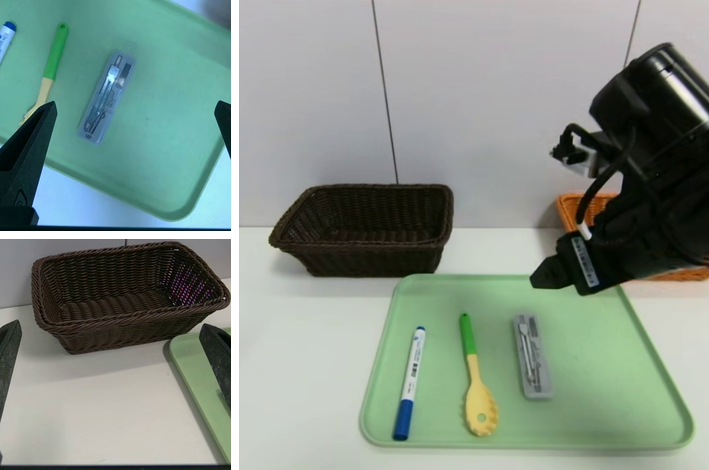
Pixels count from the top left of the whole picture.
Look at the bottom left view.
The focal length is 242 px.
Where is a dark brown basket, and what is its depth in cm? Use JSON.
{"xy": [129, 294], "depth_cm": 51.5}
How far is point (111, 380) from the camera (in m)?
0.38
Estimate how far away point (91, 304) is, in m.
0.50
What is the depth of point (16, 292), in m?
0.50
